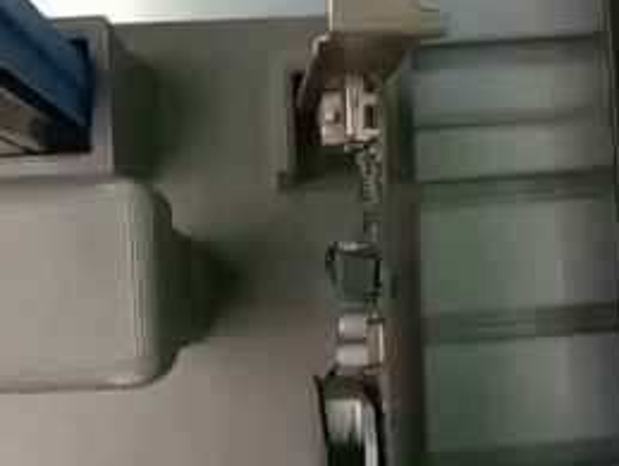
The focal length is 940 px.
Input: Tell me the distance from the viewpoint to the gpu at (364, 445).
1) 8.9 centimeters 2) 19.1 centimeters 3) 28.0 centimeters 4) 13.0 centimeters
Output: 2
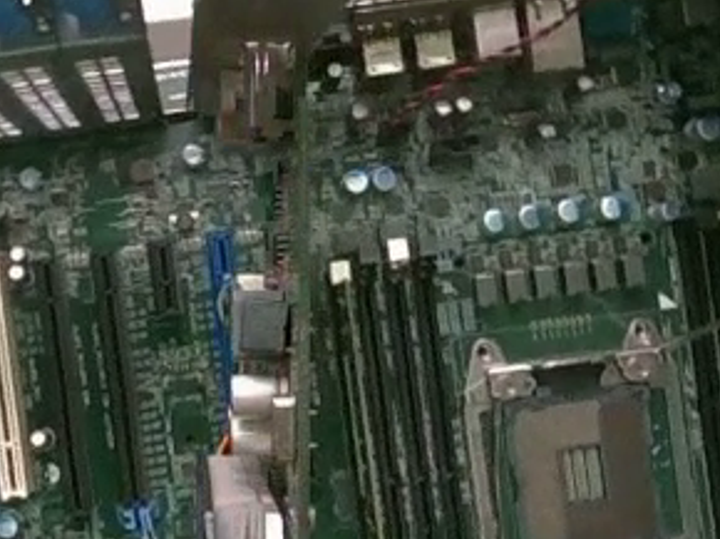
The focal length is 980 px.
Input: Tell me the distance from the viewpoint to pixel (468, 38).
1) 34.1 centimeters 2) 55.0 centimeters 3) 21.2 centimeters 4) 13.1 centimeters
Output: 1
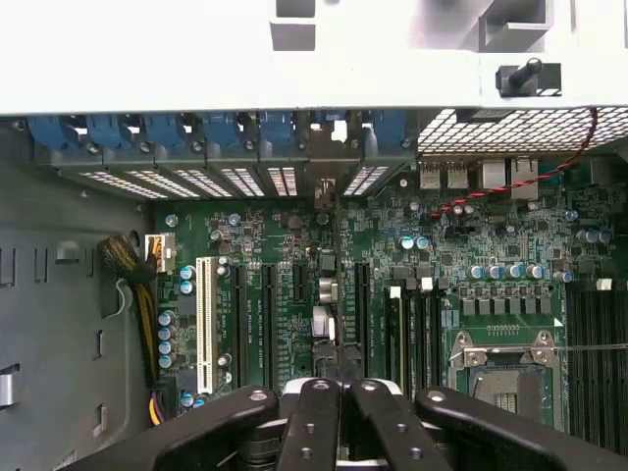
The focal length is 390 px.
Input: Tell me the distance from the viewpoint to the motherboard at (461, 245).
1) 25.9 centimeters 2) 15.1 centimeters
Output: 1
